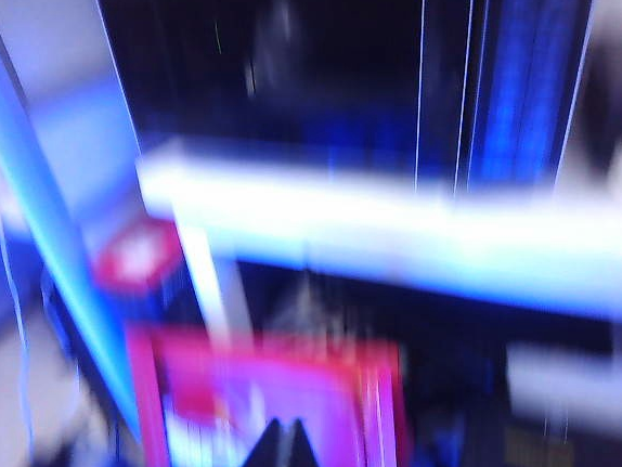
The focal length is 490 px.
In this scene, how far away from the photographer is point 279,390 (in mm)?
593

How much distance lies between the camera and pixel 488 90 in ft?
1.360

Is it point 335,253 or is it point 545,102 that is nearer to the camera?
point 545,102

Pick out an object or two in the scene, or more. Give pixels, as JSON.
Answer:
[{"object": "microwave", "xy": [302, 63]}]

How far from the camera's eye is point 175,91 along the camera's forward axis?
573 millimetres

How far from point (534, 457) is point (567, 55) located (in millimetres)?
370

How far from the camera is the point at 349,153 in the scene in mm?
525

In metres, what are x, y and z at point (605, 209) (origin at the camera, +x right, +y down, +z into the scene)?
(0.250, -0.020, 0.411)

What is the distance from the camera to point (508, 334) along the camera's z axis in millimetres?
570

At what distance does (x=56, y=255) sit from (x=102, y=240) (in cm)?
8.1

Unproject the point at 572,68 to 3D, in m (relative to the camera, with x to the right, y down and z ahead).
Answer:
(0.205, -0.129, 0.380)

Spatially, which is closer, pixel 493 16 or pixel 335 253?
pixel 493 16

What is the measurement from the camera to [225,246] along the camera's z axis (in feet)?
2.057

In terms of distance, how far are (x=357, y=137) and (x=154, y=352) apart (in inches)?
15.97

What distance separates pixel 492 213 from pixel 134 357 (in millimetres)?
518

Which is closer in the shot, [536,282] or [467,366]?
[536,282]

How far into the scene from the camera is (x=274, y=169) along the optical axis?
56.6 centimetres

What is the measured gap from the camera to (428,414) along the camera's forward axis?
0.628 metres
